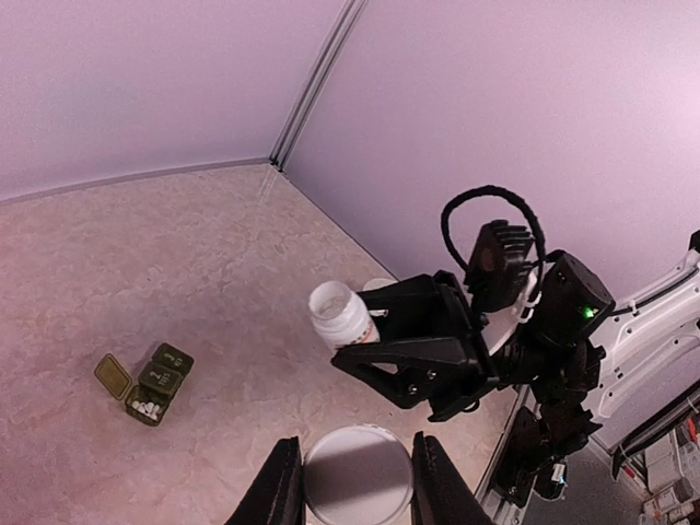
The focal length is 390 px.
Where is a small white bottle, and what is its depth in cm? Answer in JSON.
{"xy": [341, 319], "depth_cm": 21.2}
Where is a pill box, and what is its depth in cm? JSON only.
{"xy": [164, 372], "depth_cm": 34.3}
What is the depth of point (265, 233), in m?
0.64
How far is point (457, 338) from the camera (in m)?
0.24
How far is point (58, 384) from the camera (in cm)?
29.4
